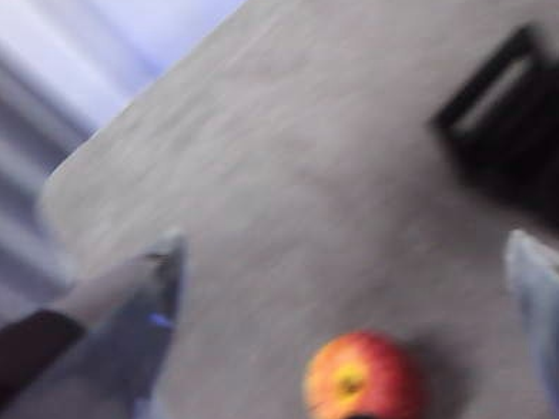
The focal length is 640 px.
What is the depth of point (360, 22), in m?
0.72
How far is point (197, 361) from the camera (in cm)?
52.8
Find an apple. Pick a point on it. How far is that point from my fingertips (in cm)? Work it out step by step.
Where the fingertips would meet: at (350, 250), depth ≈ 13.4 cm
Apple: at (360, 374), depth ≈ 39.7 cm
Ahead = object depth − fingertip depth = 39.7 − 13.4 = 26.3 cm
Right of the fingertips ≈ 0.6 cm
Down from the fingertips ≈ 12.7 cm
Distance = √(ahead² + right² + down²) = √(26.3² + 0.6² + 12.7²) = 29.2 cm
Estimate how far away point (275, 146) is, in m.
0.65
